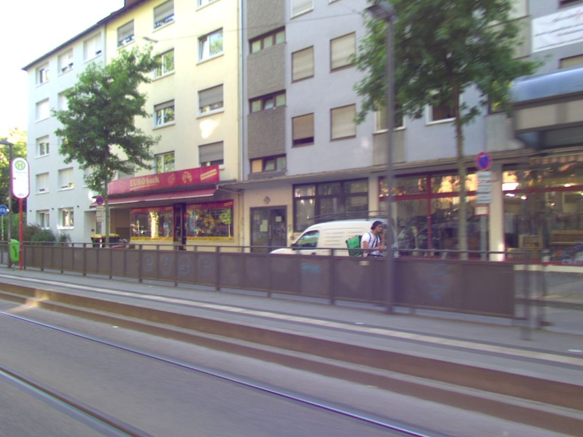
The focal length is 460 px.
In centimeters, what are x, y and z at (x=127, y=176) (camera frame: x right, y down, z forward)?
(-1018, -253, 2809)

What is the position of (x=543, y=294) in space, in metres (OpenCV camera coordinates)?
(3.04, 0.90, 5.78)

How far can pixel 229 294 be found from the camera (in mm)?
9200

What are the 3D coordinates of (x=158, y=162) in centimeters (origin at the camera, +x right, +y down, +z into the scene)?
(-783, -319, 2680)

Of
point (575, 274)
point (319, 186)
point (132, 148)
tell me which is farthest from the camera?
point (132, 148)

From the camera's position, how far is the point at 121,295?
860 cm

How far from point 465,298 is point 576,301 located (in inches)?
166

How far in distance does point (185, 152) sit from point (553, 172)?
55.5 ft

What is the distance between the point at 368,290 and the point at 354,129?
38.6 feet

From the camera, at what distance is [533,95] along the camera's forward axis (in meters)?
4.90

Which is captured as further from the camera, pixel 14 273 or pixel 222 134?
pixel 222 134

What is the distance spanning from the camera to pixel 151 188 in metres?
25.1

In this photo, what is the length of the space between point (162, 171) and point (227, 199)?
25.3 ft

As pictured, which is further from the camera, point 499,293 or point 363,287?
point 363,287

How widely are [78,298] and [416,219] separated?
45.4 feet

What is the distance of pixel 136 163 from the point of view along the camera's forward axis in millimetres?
23515

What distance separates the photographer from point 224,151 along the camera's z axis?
22699mm

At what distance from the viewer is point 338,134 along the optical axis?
1877cm

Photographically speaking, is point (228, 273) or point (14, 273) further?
point (14, 273)

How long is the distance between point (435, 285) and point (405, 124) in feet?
36.7

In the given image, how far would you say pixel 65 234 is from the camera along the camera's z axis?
32.5m

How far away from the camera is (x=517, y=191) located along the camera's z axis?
14.7 meters

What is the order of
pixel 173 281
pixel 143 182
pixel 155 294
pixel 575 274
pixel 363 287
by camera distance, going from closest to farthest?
pixel 363 287 < pixel 155 294 < pixel 173 281 < pixel 575 274 < pixel 143 182
